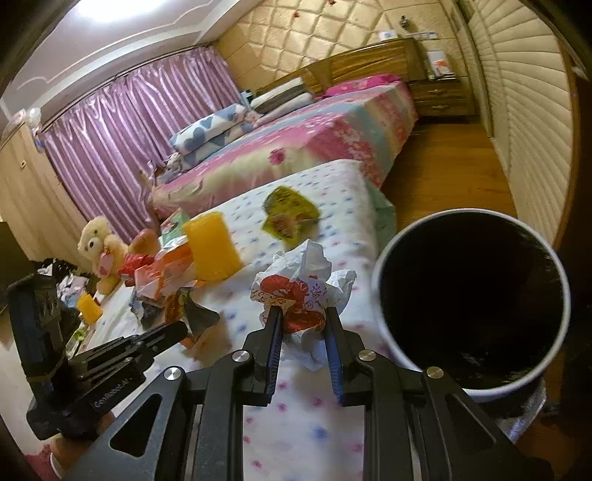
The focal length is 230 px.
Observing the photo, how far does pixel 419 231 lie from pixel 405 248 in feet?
0.086

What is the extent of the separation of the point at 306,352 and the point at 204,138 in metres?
1.904

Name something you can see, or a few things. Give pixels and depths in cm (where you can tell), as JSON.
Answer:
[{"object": "bin", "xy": [385, 333], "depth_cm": 15.4}, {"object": "crumpled white paper wrapper", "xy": [300, 292], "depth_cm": 11.1}, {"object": "cream teddy bear", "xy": [100, 248]}]

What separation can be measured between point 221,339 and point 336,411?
130mm

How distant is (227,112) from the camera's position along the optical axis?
1.571 metres

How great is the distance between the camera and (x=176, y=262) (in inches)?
10.30

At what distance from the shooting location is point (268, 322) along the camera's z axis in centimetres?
10.3

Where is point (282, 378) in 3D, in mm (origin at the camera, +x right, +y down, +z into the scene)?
(-13, 90, 149)

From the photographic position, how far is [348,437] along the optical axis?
0.332 feet

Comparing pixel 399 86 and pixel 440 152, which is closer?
pixel 440 152

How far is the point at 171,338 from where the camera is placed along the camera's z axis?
0.491 feet

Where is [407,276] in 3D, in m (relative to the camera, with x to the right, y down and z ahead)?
(0.114, 0.023, 0.227)

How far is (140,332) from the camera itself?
0.890ft

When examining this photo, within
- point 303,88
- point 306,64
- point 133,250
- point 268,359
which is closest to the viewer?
point 268,359

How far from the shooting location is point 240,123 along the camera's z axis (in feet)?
5.517

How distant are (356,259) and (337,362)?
137mm

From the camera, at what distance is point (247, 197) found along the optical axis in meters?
0.452

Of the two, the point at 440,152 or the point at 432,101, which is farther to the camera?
the point at 432,101
